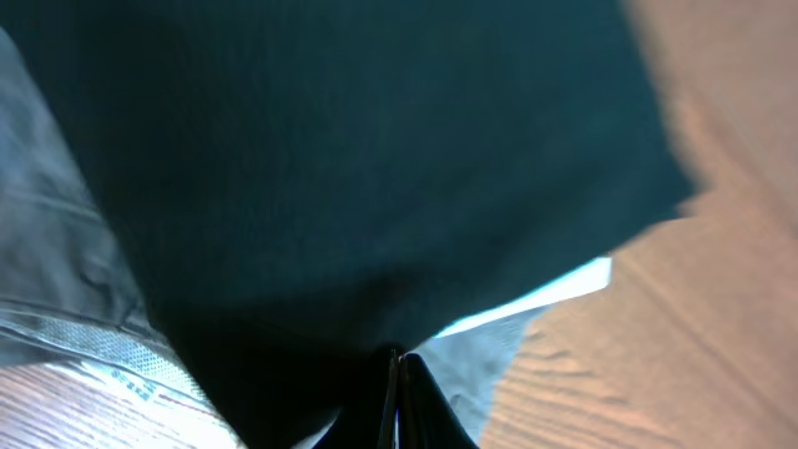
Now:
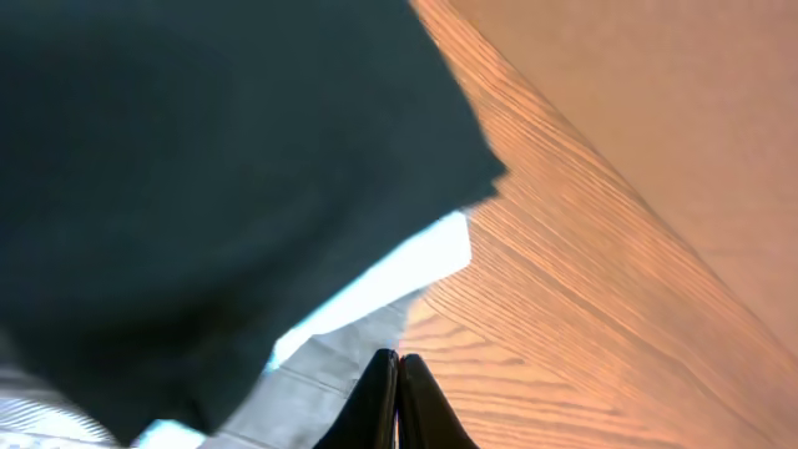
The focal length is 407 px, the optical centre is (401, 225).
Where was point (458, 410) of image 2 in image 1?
[544, 440]
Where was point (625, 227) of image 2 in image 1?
[775, 269]
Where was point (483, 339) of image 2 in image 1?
[583, 368]
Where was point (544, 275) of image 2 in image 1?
[665, 308]
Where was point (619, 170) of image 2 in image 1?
[780, 199]
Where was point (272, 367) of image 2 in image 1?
hidden
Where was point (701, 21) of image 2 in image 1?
out of view
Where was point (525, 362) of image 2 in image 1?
[627, 402]
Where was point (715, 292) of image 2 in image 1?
out of view
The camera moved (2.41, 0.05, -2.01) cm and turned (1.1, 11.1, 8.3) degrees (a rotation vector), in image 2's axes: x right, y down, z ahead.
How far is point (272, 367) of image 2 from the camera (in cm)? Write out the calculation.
Match in image 1: hidden, so can't triangulate
Estimated depth ≈ 20.1 cm
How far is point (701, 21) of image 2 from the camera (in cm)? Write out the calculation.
Match in image 1: out of view, so can't triangulate
Estimated depth ≈ 27.7 cm
